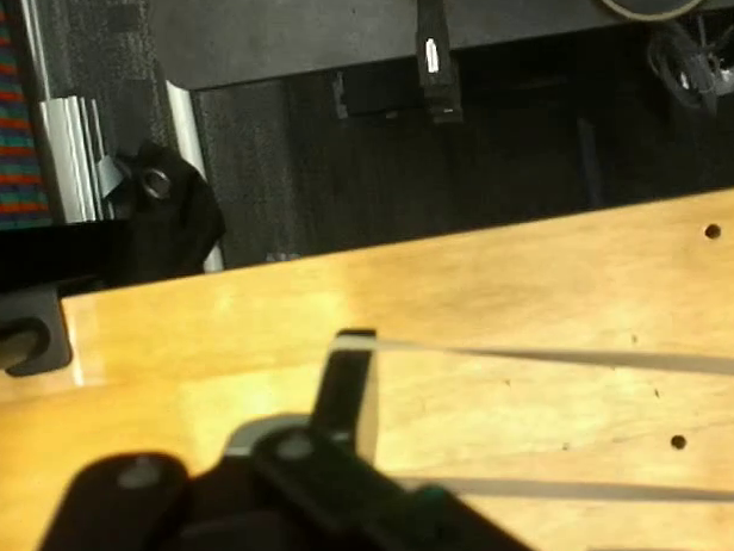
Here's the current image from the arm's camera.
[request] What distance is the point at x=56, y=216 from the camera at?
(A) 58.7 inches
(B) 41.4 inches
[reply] A
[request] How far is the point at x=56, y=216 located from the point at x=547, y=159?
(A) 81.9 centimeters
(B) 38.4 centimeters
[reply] A
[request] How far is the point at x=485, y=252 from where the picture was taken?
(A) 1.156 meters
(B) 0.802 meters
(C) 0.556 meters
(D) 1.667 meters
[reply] C
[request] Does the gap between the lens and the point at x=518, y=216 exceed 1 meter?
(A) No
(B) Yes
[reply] B
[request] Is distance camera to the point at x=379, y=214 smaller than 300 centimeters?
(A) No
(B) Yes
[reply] B
